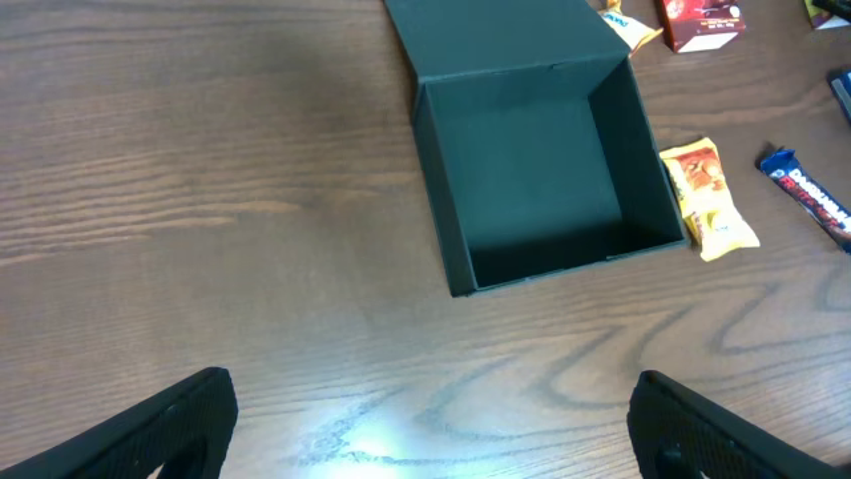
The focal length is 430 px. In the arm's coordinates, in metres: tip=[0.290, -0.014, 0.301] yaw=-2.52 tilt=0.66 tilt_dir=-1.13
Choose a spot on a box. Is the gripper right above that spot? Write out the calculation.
Box: pixel (551, 197)
Spot straight below the gripper: (379, 341)
Gap right in the picture ≈ 0.171 m
Gap up in the picture ≈ 0.144 m
Picture right, in the arm's axes = (cos(yaw), sin(yaw)) = (cos(-2.52), sin(-2.52)) = (-0.813, -0.582)
Picture up, in the arm's axes = (-sin(yaw), cos(yaw)) = (0.582, -0.813)
Move = gap right × picture right + gap up × picture up = 0.171 × (-0.813, -0.582) + 0.144 × (0.582, -0.813) = (-0.055, -0.217) m
Goal = tip + move = (0.290, -0.014) + (-0.055, -0.217) = (0.235, -0.231) m
Length of the move = √((-0.055)² + (-0.217)²) = 0.224 m
Lined up (within 0.02 m)? 0.224 ≥ 0.02, so no
